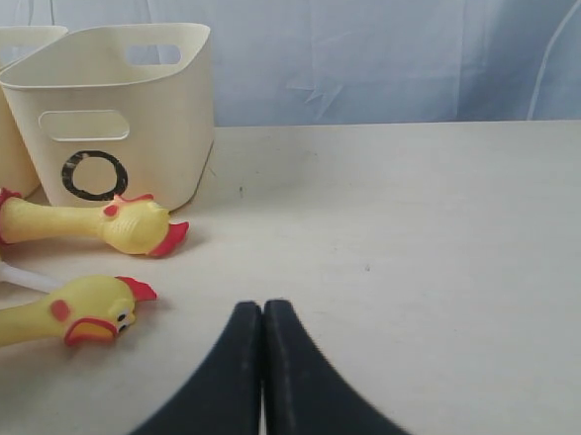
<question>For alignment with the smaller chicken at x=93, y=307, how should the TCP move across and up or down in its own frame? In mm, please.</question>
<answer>left: 115 millimeters; down: 114 millimeters</answer>
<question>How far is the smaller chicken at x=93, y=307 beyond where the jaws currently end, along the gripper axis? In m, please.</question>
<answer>about 0.195 meters</answer>
